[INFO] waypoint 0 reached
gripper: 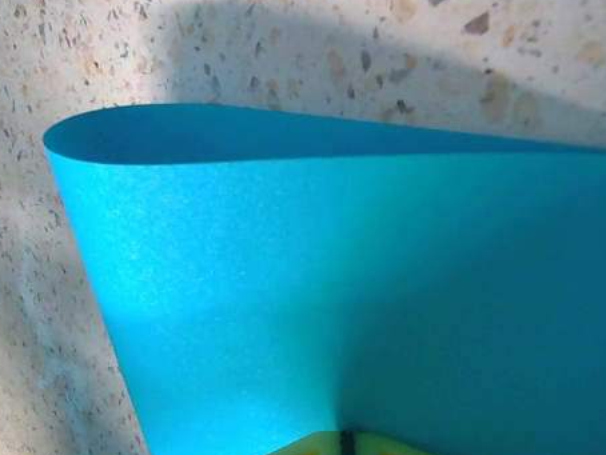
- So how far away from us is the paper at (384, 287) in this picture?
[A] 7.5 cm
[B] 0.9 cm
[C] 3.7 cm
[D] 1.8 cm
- A
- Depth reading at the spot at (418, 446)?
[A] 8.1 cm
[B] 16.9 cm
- A
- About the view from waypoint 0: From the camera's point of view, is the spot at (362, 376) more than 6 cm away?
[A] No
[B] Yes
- B
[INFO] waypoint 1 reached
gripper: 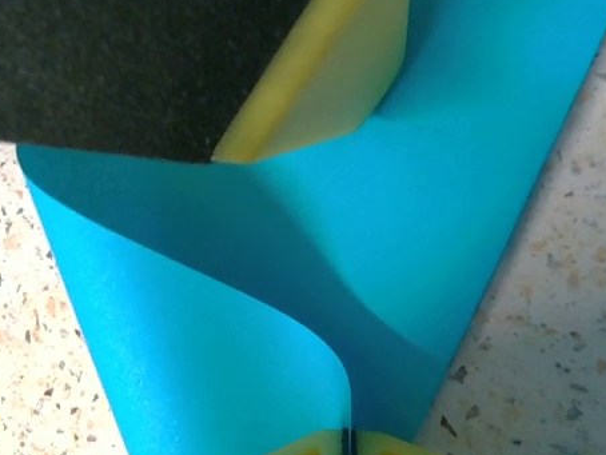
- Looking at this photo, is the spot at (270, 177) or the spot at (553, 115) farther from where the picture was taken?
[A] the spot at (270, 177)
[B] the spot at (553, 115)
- A
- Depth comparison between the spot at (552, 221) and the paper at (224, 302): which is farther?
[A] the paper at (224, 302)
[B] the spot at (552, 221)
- A
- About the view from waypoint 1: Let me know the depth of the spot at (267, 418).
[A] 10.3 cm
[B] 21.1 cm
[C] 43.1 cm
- A
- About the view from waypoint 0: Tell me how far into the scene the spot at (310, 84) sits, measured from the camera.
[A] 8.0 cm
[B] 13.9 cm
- A
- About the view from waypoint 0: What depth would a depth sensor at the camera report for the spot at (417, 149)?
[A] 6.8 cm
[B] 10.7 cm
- A
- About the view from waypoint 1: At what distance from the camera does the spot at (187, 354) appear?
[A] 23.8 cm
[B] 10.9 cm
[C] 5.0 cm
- B
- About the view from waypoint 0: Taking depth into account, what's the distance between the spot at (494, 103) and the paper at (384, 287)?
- 2.9 cm
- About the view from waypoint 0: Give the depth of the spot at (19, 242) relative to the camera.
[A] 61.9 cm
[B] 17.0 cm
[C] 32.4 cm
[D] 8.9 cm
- B
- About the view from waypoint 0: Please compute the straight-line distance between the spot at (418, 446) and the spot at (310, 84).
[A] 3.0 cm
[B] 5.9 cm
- B
